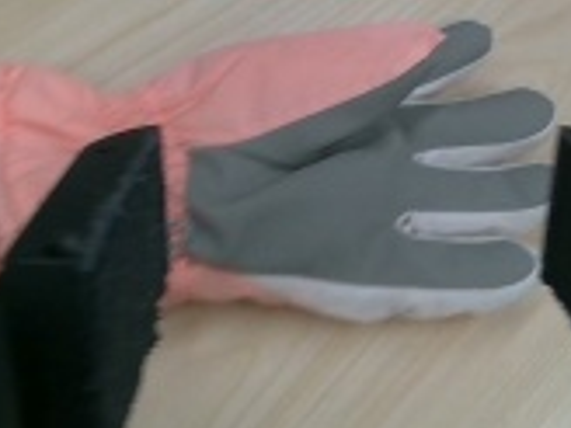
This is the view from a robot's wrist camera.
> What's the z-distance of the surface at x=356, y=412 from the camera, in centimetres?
26.6 centimetres
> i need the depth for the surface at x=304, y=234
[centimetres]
25.0 centimetres
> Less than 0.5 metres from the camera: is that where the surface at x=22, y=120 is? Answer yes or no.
yes
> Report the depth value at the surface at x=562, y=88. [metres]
0.329 metres
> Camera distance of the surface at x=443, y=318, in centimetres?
28.2 centimetres
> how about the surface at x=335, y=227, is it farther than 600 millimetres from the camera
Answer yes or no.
no
